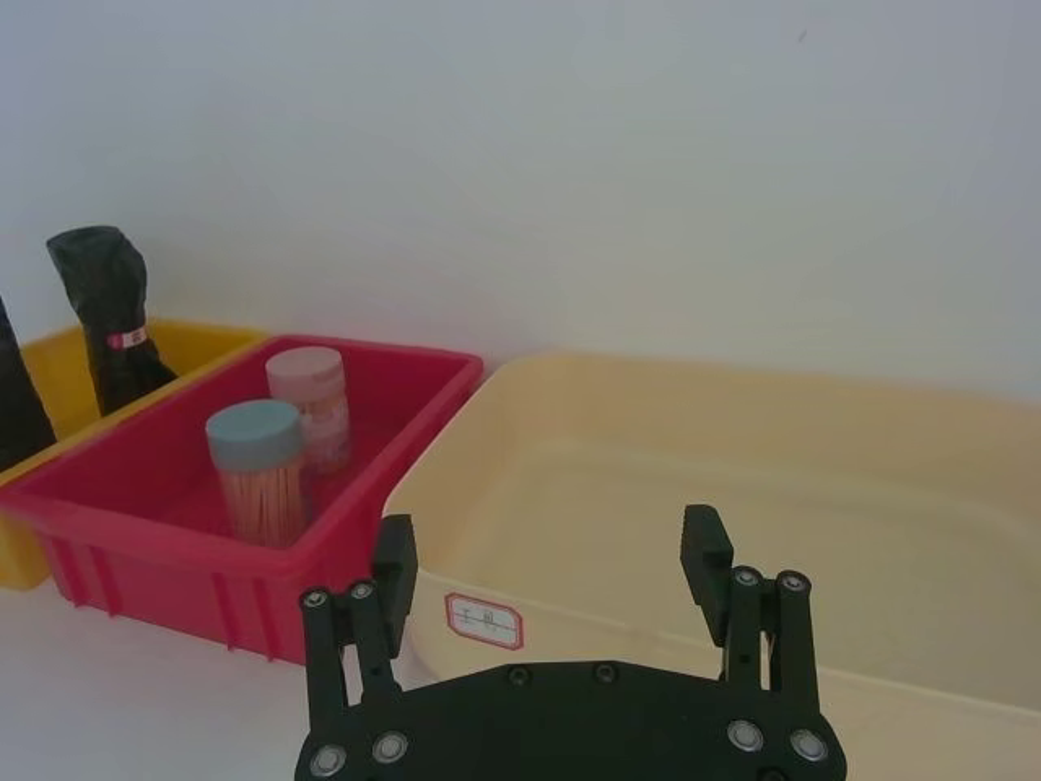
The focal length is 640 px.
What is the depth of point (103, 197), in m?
0.52
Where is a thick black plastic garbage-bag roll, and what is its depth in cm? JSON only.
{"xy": [100, 264], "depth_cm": 41.5}
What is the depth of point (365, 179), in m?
0.45
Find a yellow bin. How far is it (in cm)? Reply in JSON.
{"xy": [192, 349], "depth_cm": 52.6}
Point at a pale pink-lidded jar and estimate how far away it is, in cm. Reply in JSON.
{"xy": [304, 375], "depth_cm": 41.2}
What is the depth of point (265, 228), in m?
0.49
